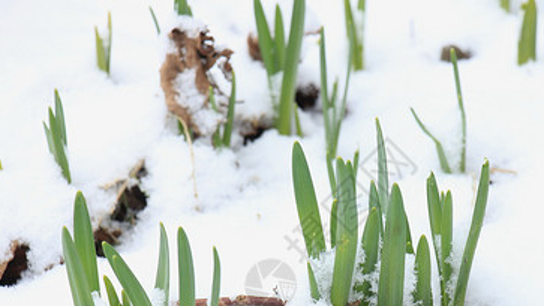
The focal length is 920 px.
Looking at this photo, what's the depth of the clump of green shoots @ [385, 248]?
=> Around 51.4 centimetres
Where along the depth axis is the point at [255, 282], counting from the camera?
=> Around 60.6 centimetres
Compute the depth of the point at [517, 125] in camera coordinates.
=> Around 74.4 centimetres
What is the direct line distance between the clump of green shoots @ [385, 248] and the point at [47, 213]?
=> Around 27.2 centimetres
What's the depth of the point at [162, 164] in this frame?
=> Around 71.2 centimetres
